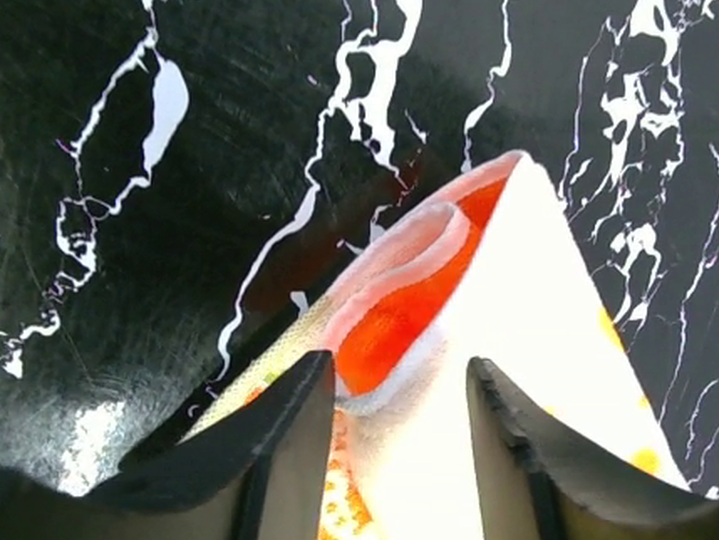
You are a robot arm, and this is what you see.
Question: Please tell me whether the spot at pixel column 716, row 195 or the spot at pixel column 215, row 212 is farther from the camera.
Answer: the spot at pixel column 716, row 195

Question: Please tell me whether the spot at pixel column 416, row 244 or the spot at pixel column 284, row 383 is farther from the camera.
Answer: the spot at pixel column 416, row 244

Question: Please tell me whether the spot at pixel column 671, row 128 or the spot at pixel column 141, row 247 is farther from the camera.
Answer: the spot at pixel column 671, row 128

